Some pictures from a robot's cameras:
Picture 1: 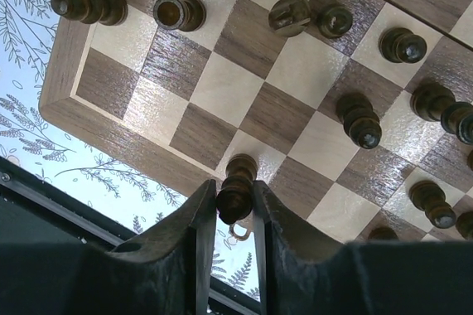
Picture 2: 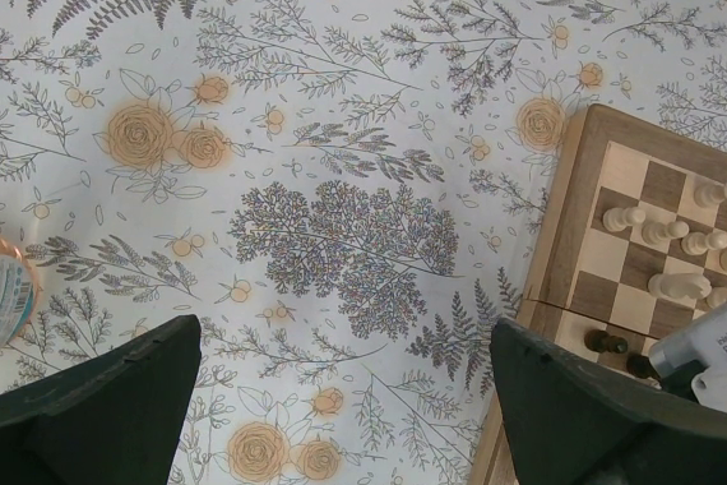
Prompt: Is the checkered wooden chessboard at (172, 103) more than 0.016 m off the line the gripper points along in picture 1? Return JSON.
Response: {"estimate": true}

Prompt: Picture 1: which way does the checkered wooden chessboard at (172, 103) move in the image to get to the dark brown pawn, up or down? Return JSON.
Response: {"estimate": "down"}

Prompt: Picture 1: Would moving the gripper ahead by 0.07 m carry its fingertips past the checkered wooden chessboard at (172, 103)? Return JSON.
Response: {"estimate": true}

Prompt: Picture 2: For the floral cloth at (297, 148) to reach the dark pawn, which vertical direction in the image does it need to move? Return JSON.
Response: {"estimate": "down"}

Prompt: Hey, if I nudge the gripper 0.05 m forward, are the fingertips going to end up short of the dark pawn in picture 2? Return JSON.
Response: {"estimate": true}

